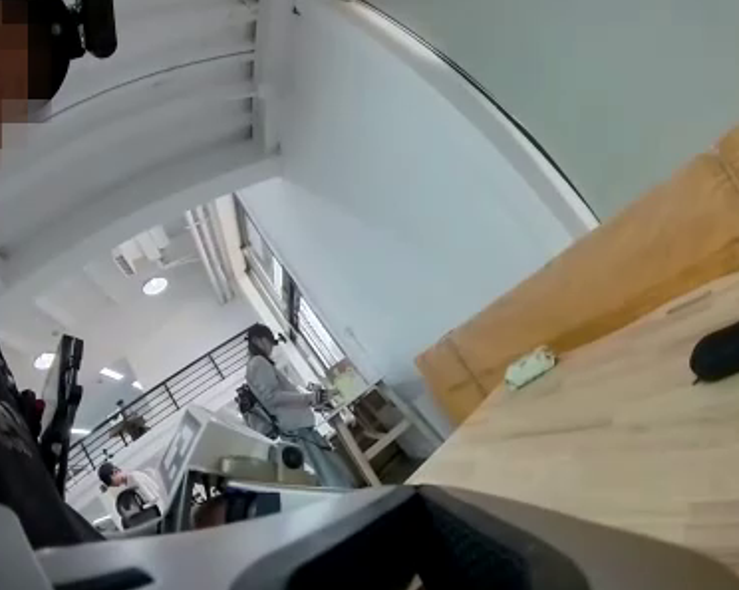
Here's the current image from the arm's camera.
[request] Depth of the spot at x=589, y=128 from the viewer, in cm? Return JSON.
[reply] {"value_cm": 74.2}
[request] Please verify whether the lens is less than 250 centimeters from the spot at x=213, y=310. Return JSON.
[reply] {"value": false}
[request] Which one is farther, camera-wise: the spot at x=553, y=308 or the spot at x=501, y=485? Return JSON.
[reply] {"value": "spot at x=553, y=308"}
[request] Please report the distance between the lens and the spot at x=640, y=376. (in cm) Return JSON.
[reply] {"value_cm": 40.0}
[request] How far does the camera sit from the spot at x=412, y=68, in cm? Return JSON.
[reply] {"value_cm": 94.6}
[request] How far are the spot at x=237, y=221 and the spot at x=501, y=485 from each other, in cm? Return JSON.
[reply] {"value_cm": 549.0}
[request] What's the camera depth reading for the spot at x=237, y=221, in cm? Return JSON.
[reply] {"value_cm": 504.6}
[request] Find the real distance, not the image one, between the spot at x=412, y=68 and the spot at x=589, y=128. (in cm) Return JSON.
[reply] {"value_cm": 62.9}
